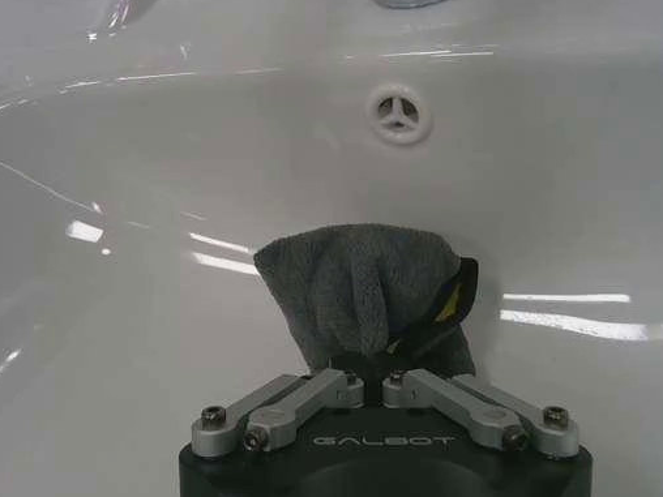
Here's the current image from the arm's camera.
I want to know how far the spot at 454,90 is from the camera. (Unit: cm) Round it.
20
How distant is the spot at 454,90 from the spot at 273,368 in cm? Round it.
16
Looking at this photo, is the spot at 590,128 or the spot at 273,368 farther from where the picture was taken?
spot at 273,368
I'm trying to figure out how much farther back the spot at 244,238 is than the spot at 312,34. Any idea in cm? Round it.
6
What's the camera depth reading for the spot at 17,84 in cm? Round it.
30
What distance separates the spot at 503,291 from the spot at 312,34 in cm? Round it.
15
